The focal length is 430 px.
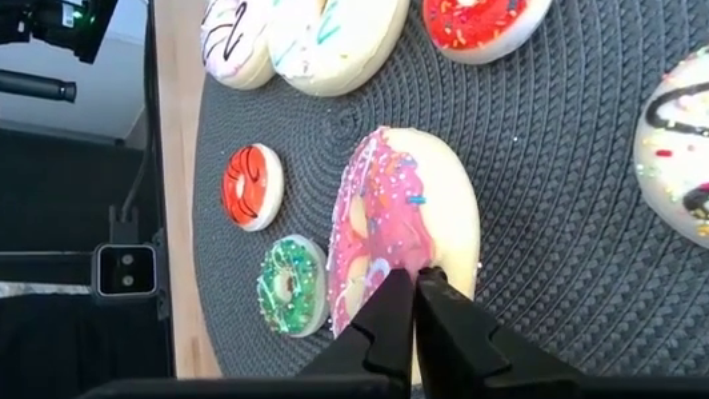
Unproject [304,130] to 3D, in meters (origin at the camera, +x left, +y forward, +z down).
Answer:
(0.027, 0.244, -0.038)

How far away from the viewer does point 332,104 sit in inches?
8.90

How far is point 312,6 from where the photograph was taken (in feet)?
0.636

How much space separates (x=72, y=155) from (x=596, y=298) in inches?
76.04

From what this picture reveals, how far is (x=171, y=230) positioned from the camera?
0.393 m

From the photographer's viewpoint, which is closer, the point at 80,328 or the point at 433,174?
the point at 433,174

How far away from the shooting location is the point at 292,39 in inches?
7.91

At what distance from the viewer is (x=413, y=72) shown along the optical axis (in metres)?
0.183

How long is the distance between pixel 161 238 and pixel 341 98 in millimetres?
264

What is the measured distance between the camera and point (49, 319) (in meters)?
0.694

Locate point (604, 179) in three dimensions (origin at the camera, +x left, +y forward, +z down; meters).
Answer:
(-0.073, 0.122, -0.006)

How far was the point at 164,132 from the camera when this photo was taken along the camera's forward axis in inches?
16.89

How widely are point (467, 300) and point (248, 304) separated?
21.4cm

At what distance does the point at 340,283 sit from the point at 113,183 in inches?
75.71

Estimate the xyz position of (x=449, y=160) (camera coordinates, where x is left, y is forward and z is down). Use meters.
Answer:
(-0.029, 0.129, -0.011)

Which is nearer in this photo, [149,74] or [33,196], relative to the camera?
[149,74]

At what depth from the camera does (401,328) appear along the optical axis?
2.82 inches

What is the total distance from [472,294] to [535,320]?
3.1 centimetres

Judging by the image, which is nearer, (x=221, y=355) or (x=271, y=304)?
(x=271, y=304)

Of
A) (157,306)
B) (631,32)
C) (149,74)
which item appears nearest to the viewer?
(631,32)

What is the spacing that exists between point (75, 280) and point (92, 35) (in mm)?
1428

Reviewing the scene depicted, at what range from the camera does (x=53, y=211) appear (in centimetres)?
172.8

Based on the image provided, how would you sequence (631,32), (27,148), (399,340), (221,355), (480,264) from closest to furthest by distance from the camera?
(399,340) → (631,32) → (480,264) → (221,355) → (27,148)
